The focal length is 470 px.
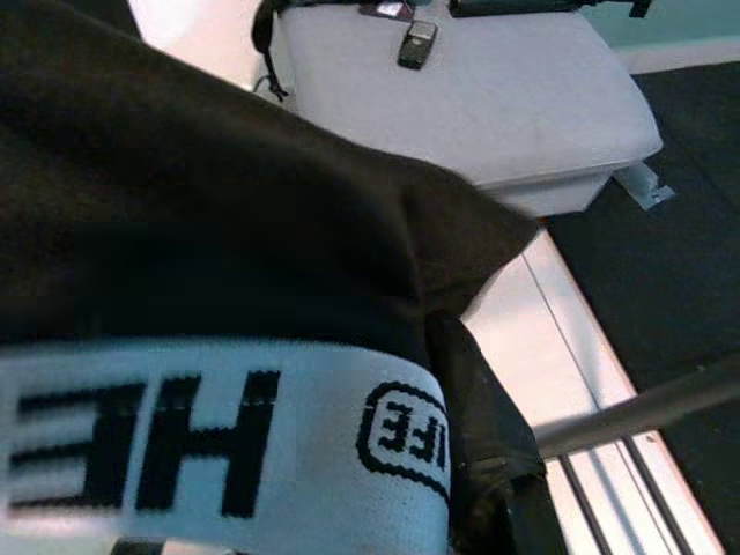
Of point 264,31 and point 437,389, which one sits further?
point 264,31

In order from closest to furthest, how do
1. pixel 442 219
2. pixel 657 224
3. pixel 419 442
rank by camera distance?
pixel 419 442 < pixel 442 219 < pixel 657 224

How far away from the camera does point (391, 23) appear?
0.725 metres

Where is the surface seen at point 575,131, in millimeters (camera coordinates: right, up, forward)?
(284, 193, 647)

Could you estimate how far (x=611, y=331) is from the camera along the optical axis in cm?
82.7

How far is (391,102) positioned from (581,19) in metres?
0.392

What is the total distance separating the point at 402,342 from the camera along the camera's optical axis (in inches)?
2.93

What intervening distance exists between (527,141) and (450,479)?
0.632m

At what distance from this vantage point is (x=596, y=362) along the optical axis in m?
0.799

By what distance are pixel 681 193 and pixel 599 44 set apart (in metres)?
0.427

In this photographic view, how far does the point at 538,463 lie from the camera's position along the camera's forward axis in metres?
0.067

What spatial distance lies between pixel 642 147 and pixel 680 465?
0.493 meters

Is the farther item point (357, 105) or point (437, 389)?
point (357, 105)

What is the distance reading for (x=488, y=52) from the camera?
707 millimetres

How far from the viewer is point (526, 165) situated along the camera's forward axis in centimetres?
63.3

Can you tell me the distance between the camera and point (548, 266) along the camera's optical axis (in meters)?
0.891

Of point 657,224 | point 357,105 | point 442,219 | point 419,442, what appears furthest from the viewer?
point 657,224

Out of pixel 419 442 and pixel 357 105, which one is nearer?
pixel 419 442

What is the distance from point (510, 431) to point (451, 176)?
51 mm

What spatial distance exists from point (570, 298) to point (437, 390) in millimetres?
870

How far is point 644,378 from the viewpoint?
78.4 cm

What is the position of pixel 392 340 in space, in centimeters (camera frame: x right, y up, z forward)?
(0.4, -1.1, 7.5)

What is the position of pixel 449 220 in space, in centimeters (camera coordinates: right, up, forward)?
(1.7, 1.1, 10.0)
